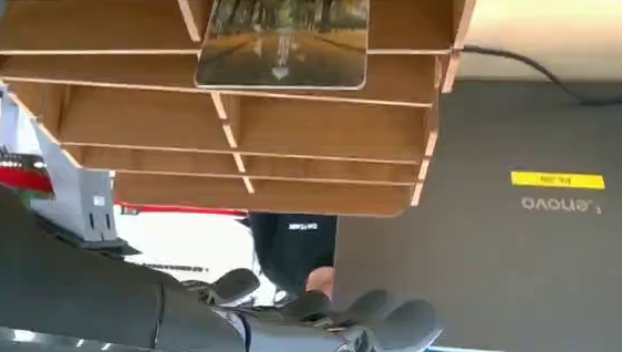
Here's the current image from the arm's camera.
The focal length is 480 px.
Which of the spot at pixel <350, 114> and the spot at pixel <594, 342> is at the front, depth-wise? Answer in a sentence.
In this photo, of the spot at pixel <350, 114> and the spot at pixel <594, 342>, the one closer to the camera is the spot at pixel <350, 114>.
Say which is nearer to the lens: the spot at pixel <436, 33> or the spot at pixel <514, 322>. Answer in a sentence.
The spot at pixel <436, 33> and the spot at pixel <514, 322> differ in depth, and the closer of them is the spot at pixel <436, 33>.
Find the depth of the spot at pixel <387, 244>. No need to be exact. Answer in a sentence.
The distance between the lens and the spot at pixel <387, 244> is 37 cm.
